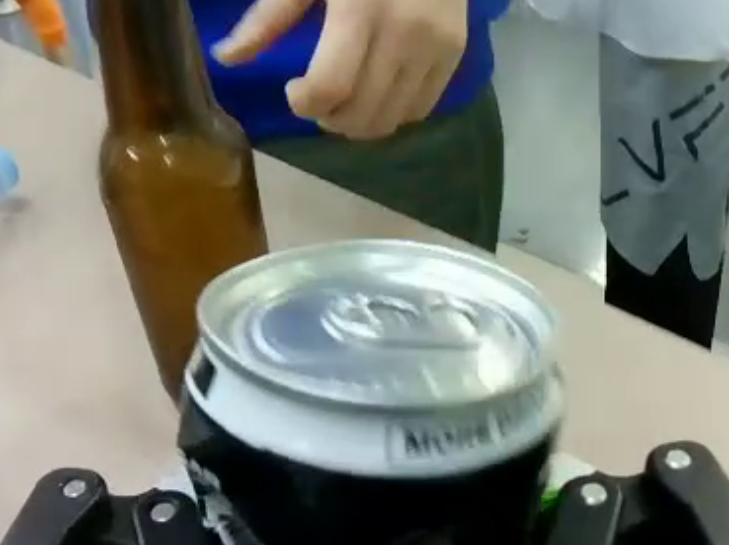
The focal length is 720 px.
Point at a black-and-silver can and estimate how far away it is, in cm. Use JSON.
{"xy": [372, 413], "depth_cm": 9.7}
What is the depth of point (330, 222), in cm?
39.1
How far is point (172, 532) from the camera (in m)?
0.10
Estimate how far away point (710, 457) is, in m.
0.11
